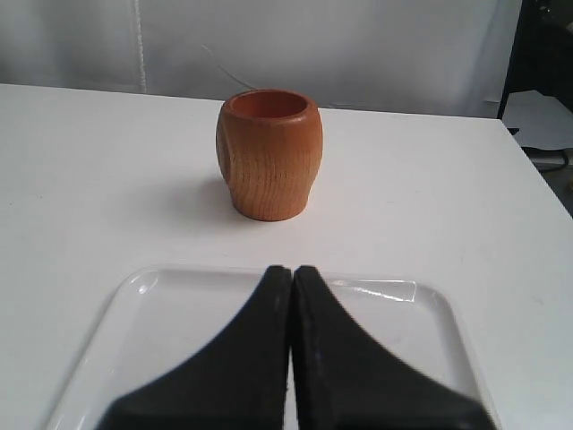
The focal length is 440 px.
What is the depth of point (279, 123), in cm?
38.3
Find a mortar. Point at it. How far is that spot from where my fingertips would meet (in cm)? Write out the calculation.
Where the fingertips would meet: pixel (291, 321), depth ≈ 12.0 cm
Mortar: pixel (269, 154), depth ≈ 39.0 cm
Ahead = object depth − fingertip depth = 39.0 − 12.0 = 27.0 cm
Right of the fingertips ≈ -1.6 cm
Down from the fingertips ≈ -7.2 cm
Straight-line distance = √(ahead² + right² + down²) = √(27.0² + (-1.6)² + (-7.2)²) = 28.0 cm
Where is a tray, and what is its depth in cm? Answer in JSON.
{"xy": [394, 313], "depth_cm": 34.9}
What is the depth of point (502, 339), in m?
0.334
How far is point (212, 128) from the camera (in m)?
0.621
